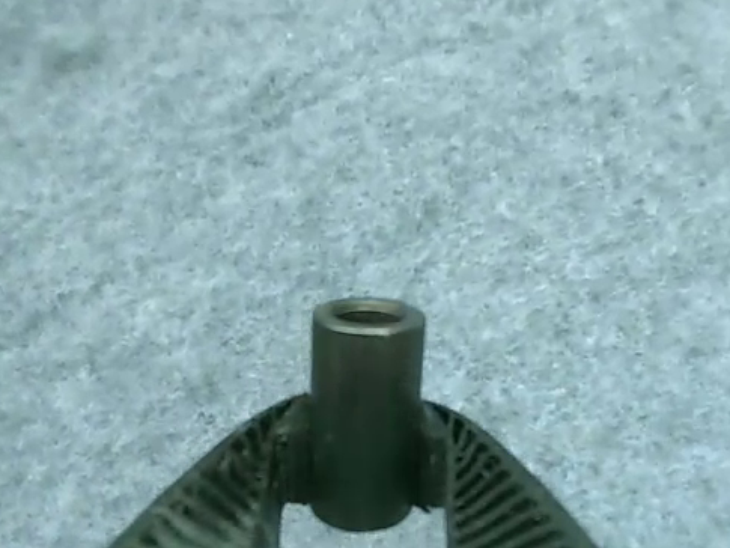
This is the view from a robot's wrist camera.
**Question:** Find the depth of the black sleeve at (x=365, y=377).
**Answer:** The camera is 104 mm from the black sleeve at (x=365, y=377).

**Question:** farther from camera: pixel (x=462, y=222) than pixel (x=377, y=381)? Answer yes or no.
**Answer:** yes

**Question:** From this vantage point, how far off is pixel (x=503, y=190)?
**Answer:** Pixel (x=503, y=190) sits about 165 mm away.

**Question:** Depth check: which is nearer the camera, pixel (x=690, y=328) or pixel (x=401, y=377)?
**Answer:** Pixel (x=401, y=377) is nearer the lens.

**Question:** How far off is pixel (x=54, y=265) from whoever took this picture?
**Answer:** Somewhere near 175 mm.

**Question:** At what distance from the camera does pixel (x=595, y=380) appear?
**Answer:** Estimated at 156 mm.

